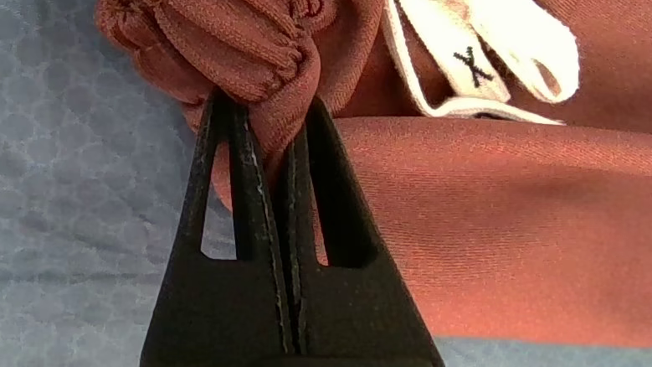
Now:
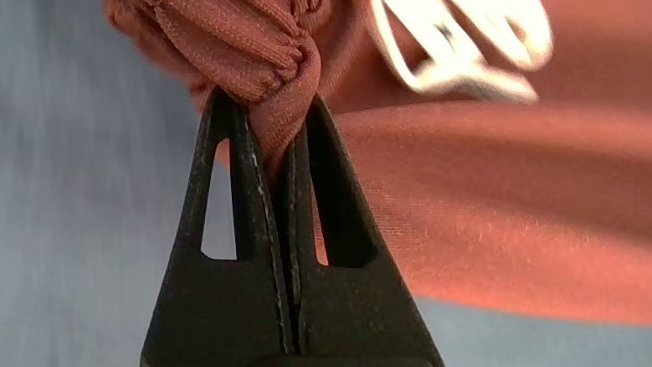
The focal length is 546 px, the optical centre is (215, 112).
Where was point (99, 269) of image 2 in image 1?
[110, 322]
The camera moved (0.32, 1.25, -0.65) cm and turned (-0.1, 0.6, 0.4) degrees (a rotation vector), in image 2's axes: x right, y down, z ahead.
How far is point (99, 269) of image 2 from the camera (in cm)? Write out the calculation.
Same point in image 1: (110, 322)
Lens distortion: small
With the camera's turn undone = (110, 322) rotated by (0.1, -0.6, -0.4) degrees = (106, 322)
Disparity in y = 322 - 269 = 53 px
Pixels from centre = 322 - 112 = 210 px
Depth = (focal length × move down - pixels from centre × move ahead) / disparity = (546 × 1.25 - 210 × (-0.65)) / 53 = (682.5 - (-136.5)) / 53 = 819 / 53 = 15.5 cm
